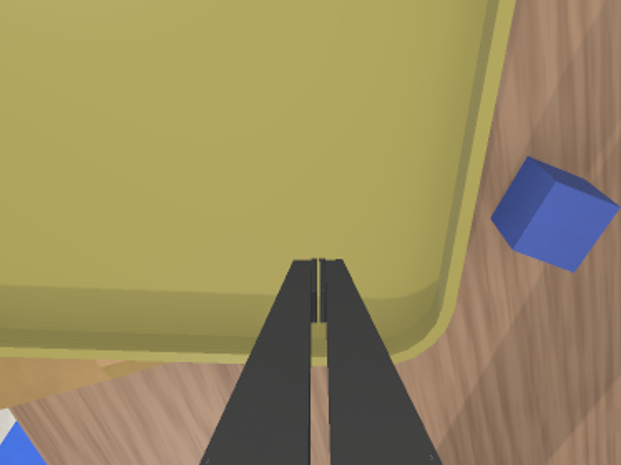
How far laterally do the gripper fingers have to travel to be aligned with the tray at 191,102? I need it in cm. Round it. left: 6 centimetres
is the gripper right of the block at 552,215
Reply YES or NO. NO
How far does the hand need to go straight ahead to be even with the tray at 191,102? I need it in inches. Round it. 5 inches
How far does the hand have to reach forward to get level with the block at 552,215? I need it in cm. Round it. 10 centimetres
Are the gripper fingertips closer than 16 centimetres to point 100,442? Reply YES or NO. NO
